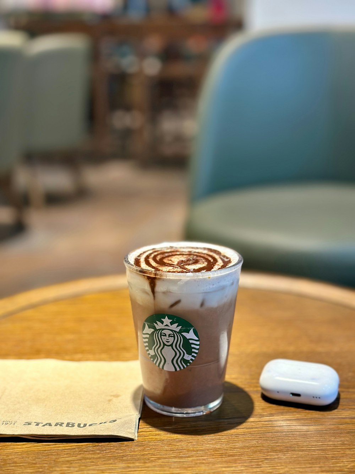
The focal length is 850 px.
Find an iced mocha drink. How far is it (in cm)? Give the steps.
Pixel: (183, 321)
Edge pixels: (183, 242), (183, 415)
Apparent size = 415 - 242 = 173 px
Actual size ≈ 12.9 cm
Distance from the camera = focal length * actual size / apparent size = 850 * 12.9 / 173 = 63.4 cm
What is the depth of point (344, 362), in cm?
67.1
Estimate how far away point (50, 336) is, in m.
0.695
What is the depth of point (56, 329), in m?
0.701
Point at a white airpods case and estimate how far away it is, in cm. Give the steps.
Pixel: (299, 381)
Edge pixels: (260, 377), (338, 387)
Apparent size = sqrt((338 - 260)^2 + (387 - 377)^2) = 79 px
Actual size ≈ 5.9 cm
Distance from the camera = focal length * actual size / apparent size = 850 * 5.9 / 79 = 63.5 cm
